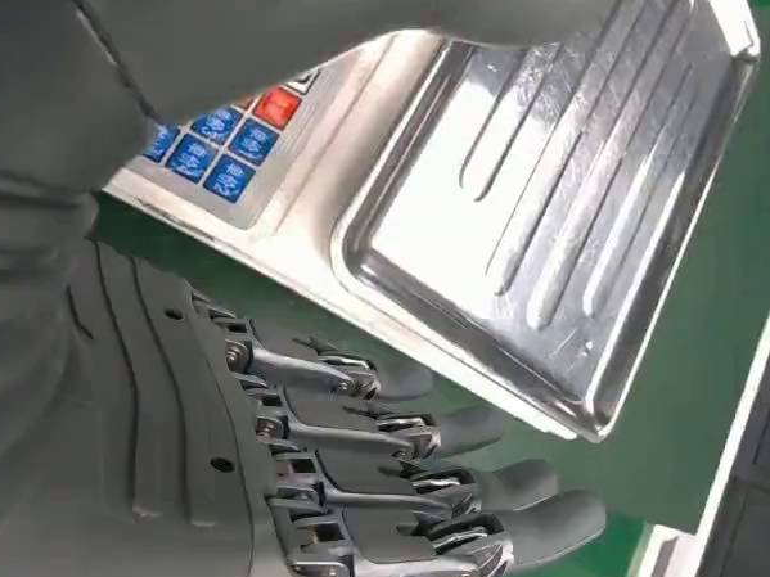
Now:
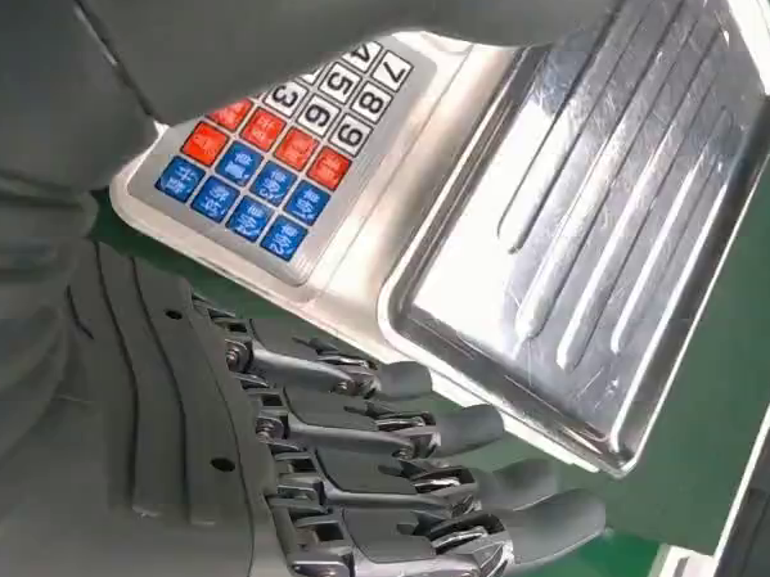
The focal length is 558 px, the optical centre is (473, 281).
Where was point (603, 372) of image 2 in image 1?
[575, 334]
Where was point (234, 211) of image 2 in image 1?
[174, 150]
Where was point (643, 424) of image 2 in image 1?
[618, 389]
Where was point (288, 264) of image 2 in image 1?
[234, 205]
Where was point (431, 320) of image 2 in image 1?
[390, 267]
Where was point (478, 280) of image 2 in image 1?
[440, 228]
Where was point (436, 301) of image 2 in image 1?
[397, 248]
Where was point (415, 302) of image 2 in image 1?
[373, 245]
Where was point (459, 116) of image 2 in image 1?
[415, 55]
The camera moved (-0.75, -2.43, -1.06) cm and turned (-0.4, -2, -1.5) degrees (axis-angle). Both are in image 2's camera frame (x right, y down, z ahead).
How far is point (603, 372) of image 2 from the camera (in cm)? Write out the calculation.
In image 1: (575, 334)
Lens distortion: small
Without the rotation = (575, 334) rotated by (0.4, 2, 1.5) degrees = (594, 333)
Disparity in y = 333 - 372 = -39 px
Pixels from centre = 333 - 281 = 52 px
Depth = (focal length × move down - pixels from centre × move ahead) / disparity = (558 × (-2.43) - 52 × (-1.06)) / (-39) = (-1355.94 - (-55.12)) / (-39) = -1300.82 / (-39) = 33.4 cm
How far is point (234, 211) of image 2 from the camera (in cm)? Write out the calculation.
In image 1: (174, 150)
Lens distortion: small
Without the rotation = (174, 150) rotated by (0.4, 2, 1.5) degrees = (202, 141)
Disparity in y = 141 - 211 = -70 px
Pixels from centre = 141 - 281 = -140 px
Depth = (focal length × move down - pixels from centre × move ahead) / disparity = (558 × (-2.43) - (-140) × (-1.06)) / (-70) = (-1355.94 - 148.4) / (-70) = -1504.34 / (-70) = 21.5 cm
